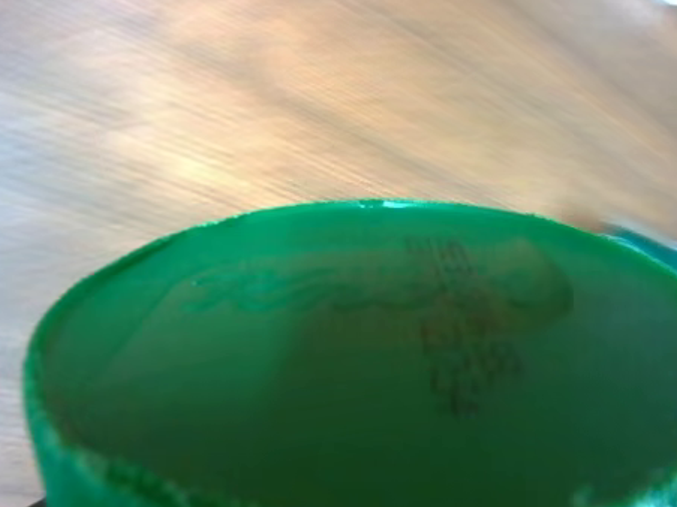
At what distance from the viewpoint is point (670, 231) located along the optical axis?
11.97 inches

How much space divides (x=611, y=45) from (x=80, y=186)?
0.294 m

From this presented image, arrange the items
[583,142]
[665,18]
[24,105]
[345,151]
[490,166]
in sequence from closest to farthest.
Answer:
[24,105], [345,151], [490,166], [583,142], [665,18]

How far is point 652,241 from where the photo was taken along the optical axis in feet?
0.903

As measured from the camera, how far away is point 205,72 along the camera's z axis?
20.0cm

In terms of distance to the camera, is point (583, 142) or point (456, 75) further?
point (583, 142)

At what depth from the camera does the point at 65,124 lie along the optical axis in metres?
0.184

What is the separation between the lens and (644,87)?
0.291 metres

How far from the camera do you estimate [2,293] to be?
17.8cm

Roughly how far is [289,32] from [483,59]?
0.335ft

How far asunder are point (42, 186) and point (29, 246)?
0.071 ft

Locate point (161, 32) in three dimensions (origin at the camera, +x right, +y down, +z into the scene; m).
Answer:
(-0.068, -0.085, 0.194)

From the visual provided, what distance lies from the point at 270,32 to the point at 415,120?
7.6 centimetres

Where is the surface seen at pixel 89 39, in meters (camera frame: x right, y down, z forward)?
(-0.090, -0.078, 0.186)

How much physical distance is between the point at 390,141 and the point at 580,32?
0.475ft

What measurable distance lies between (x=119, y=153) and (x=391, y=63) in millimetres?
125

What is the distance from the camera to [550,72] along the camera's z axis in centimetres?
26.3

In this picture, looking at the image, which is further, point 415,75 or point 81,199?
point 415,75

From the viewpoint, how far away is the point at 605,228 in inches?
11.08

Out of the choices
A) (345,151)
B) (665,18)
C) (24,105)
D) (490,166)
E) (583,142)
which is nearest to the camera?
(24,105)

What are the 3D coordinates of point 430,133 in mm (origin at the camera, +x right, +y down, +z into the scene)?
(46, -59, 237)

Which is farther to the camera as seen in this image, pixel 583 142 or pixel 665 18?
pixel 665 18

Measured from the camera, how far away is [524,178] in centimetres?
25.9
